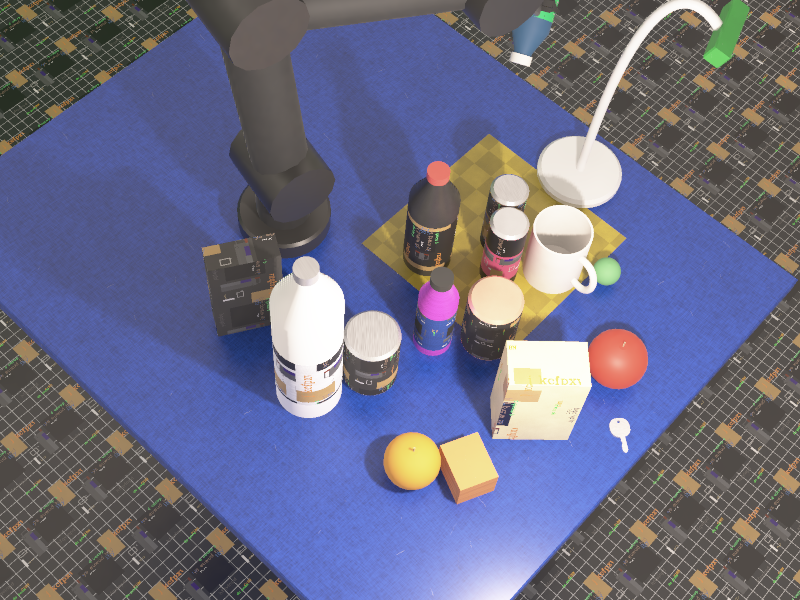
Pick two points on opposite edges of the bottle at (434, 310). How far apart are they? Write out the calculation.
Physical size: about 4.9 cm
Edge pixels: (417, 308), (455, 314)
Size in pixels = sqrt((455 - 417)^2 + (314 - 308)^2) = 38 px
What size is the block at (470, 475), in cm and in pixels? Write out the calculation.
Physical size: about 7.7 cm
Edge pixels: (455, 440), (479, 495)
Size in pixels = sqrt((479 - 455)^2 + (495 - 440)^2) = 60 px
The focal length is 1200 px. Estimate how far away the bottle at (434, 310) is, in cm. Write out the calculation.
Depth = focal length * physical size / size in pixels = 1200 * 4.9 / 38 = 154.7 cm
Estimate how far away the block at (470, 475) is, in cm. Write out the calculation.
Depth = focal length * physical size / size in pixels = 1200 * 7.7 / 60 = 154.0 cm
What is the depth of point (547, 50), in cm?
314.5
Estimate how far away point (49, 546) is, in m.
2.423
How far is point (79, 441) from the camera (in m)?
2.538
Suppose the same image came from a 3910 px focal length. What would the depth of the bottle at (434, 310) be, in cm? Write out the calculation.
Depth = focal length * physical size / size in pixels = 3910 * 4.9 / 38 = 504.2 cm
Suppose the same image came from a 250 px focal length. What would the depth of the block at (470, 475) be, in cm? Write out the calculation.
Depth = focal length * physical size / size in pixels = 250 * 7.7 / 60 = 32.1 cm
